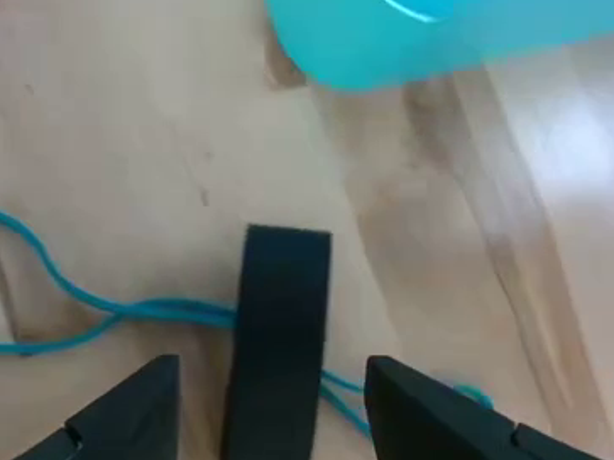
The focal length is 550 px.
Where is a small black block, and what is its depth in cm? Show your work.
Location: (273, 394)
Edge pixels: (233, 348), (322, 358)
Size in pixels = √((322 - 233)² + (358 - 348)²) = 90 px
Actual size ≈ 2.0 cm
Depth = focal length · actual size / size in pixels = 550 · 2.0 / 90 = 12.2 cm
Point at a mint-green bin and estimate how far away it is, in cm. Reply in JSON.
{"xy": [366, 39], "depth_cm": 11.4}
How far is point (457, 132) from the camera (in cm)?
15.3
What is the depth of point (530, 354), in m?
0.152
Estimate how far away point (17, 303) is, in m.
0.120
